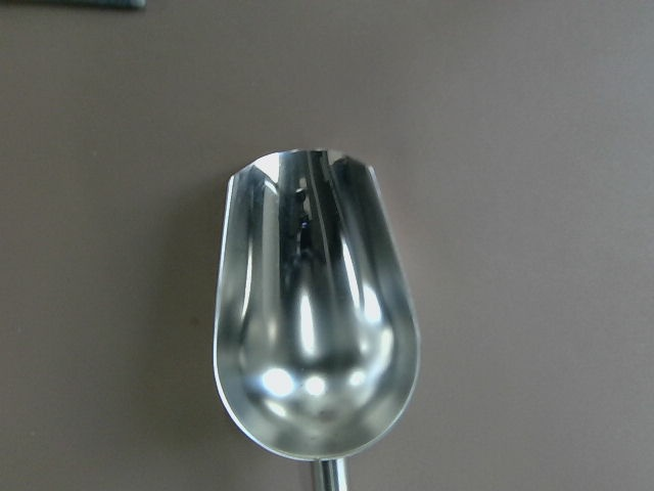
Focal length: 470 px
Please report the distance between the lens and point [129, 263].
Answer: It's 232 millimetres away.
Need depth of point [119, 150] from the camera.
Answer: Point [119, 150] sits about 224 millimetres away.
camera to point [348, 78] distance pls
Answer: 223 millimetres.
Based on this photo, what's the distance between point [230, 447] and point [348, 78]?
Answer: Roughly 197 millimetres in a straight line.
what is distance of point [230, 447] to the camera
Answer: About 250 millimetres from the camera.
